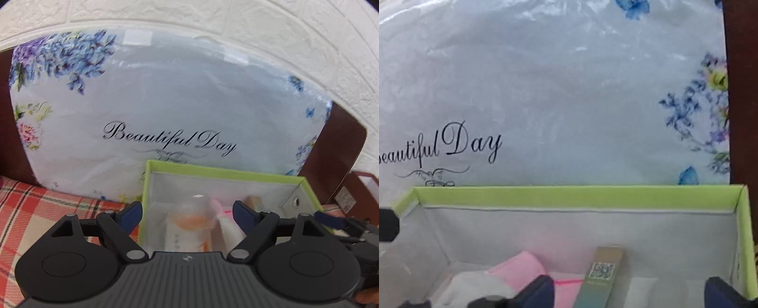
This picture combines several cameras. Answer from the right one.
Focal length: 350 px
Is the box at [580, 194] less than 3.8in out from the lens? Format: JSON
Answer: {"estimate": false}
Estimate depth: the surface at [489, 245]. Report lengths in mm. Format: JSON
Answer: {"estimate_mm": 290}
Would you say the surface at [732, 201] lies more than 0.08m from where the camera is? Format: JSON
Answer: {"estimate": true}
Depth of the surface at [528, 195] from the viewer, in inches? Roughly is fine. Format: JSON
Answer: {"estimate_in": 10}
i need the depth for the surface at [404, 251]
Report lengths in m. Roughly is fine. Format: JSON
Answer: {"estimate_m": 0.28}
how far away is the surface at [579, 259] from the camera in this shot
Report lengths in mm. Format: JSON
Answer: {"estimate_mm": 263}
